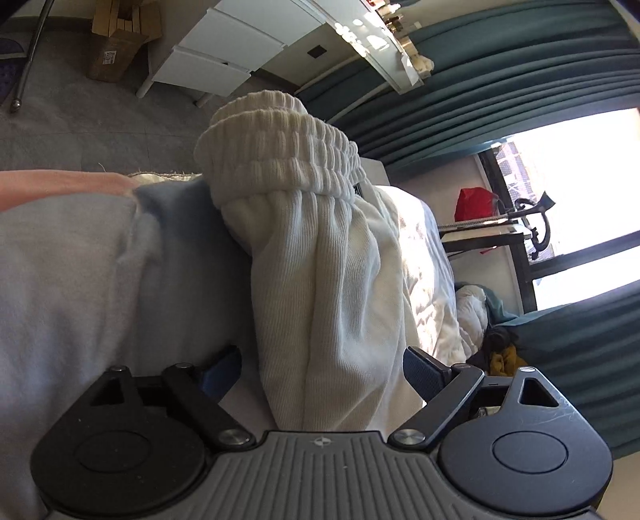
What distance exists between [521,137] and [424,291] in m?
1.60

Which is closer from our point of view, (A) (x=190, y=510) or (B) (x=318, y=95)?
(A) (x=190, y=510)

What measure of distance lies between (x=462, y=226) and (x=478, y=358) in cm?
62.0

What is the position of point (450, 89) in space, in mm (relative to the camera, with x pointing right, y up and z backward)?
(722, 1093, -1345)

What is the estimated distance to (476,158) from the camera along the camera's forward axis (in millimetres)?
1461

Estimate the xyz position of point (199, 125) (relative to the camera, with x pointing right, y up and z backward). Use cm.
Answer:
(-52.4, 64.0, -103.9)

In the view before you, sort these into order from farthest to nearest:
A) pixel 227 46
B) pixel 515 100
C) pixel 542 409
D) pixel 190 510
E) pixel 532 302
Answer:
pixel 532 302 > pixel 515 100 > pixel 227 46 > pixel 542 409 > pixel 190 510

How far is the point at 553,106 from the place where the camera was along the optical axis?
106.7cm

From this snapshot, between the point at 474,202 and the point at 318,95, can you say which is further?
the point at 318,95

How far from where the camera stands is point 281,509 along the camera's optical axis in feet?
0.13

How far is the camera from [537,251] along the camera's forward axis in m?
1.05

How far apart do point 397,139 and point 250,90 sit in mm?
892

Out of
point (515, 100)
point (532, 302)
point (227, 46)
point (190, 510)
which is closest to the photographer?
point (190, 510)

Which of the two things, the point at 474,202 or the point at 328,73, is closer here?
the point at 474,202

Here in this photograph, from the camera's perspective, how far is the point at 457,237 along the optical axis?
1.07 m

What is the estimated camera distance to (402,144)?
5.170ft

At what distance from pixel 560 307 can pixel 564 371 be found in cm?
49.7

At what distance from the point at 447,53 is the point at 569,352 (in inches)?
76.47

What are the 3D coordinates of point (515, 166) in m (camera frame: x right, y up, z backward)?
(1.166, 0.689, -1.460)

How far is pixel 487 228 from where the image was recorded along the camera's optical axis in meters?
1.14

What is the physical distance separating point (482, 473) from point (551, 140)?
2.05 meters

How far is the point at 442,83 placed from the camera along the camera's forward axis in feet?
4.51

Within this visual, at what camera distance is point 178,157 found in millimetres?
929
